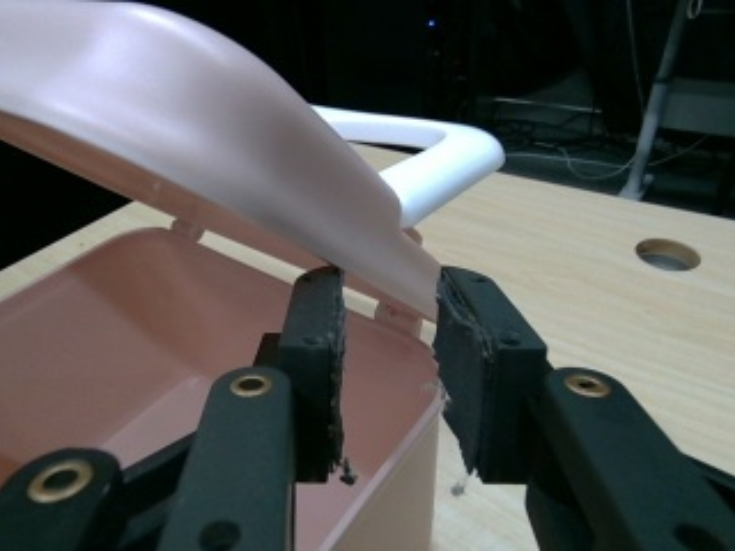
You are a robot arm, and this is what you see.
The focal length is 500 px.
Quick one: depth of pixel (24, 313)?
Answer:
It's about 246mm away.
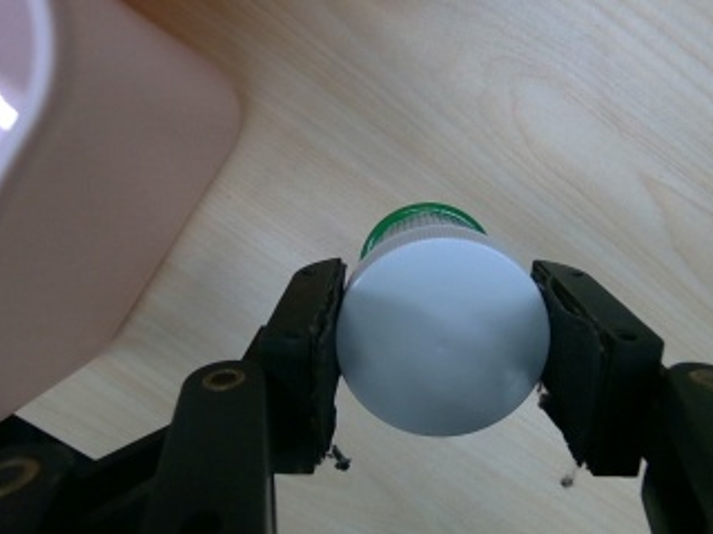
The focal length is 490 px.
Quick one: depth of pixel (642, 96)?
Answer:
It's about 195mm away.
